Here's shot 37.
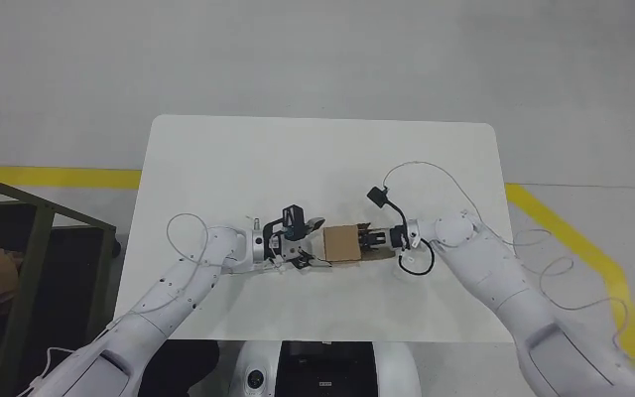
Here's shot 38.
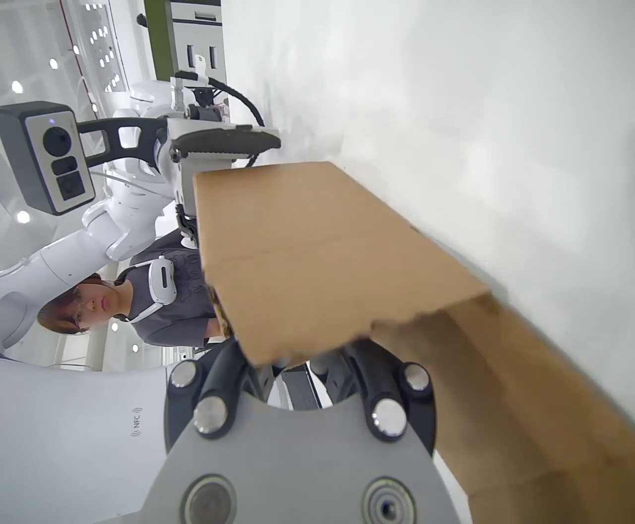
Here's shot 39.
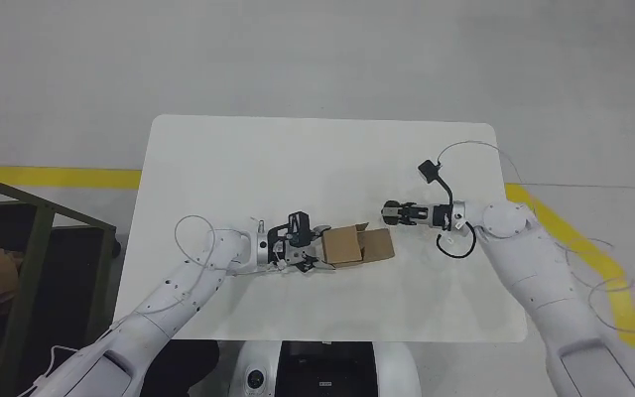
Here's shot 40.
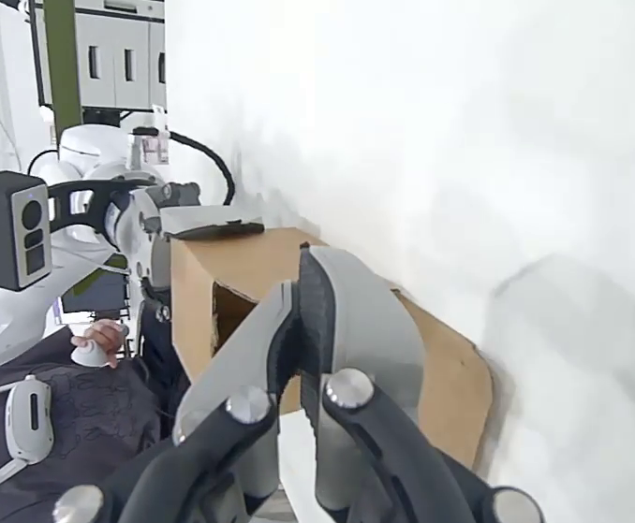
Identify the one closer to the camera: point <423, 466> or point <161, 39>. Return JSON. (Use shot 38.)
{"answer": "point <423, 466>"}
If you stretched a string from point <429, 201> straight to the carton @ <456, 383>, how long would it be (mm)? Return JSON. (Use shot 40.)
{"answer_mm": 72}
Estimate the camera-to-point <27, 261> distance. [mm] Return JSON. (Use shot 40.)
{"answer_mm": 267}
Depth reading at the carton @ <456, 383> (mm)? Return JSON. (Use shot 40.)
{"answer_mm": 161}
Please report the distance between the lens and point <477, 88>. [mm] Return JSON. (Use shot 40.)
{"answer_mm": 151}
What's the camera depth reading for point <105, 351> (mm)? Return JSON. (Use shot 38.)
{"answer_mm": 3568}
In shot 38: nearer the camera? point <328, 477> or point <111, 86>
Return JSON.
{"answer": "point <328, 477>"}
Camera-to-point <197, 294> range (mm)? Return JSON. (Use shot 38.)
{"answer_mm": 835}
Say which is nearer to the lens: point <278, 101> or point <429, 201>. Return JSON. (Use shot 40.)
{"answer": "point <429, 201>"}
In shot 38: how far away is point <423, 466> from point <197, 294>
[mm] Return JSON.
{"answer_mm": 903}
